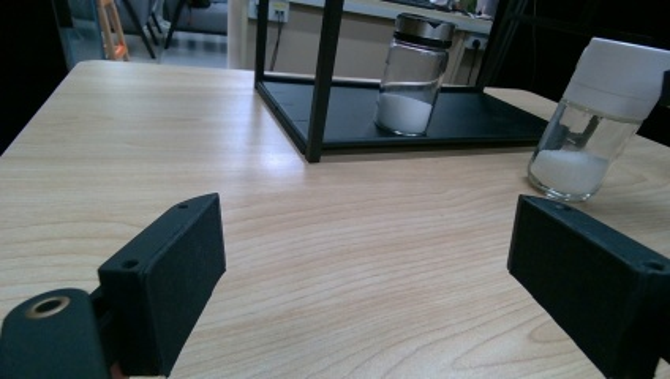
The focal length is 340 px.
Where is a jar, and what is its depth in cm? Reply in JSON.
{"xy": [417, 59], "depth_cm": 31.0}
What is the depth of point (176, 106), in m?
0.34
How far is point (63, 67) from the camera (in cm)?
101.1
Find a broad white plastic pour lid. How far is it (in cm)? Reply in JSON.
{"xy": [615, 84], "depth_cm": 24.9}
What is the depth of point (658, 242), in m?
0.27
